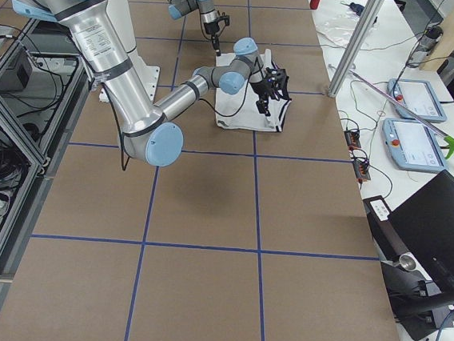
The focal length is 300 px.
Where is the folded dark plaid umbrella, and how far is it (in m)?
(353, 6), 2.081 m
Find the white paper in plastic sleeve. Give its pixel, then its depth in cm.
(336, 25), 197.7 cm
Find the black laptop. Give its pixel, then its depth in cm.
(415, 241), 92.9 cm
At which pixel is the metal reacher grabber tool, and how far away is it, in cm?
(448, 142), 131.8 cm
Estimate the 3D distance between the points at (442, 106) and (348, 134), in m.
0.604
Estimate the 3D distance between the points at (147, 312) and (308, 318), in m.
0.489
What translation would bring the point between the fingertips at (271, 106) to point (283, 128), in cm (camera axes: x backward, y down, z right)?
-9.3, 8.0, 7.6
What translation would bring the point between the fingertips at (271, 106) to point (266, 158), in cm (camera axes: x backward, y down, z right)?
-0.4, 21.6, -1.9
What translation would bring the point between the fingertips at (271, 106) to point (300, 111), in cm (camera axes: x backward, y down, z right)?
-16.7, -0.8, 17.6
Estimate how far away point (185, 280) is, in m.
0.954
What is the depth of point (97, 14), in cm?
60.4
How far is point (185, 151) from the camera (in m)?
1.251
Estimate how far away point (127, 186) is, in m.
1.150
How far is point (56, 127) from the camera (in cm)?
233.5
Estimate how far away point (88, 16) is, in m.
0.593
